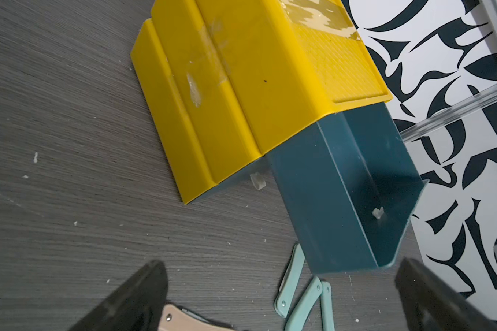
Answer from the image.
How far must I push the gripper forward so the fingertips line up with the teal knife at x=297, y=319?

Roughly 13.0 centimeters ahead of the tips.

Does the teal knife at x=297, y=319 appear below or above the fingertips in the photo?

The teal knife at x=297, y=319 appears below the fingertips in the photo.

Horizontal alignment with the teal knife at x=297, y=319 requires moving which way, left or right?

Looks like right.

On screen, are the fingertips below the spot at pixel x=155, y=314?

No.

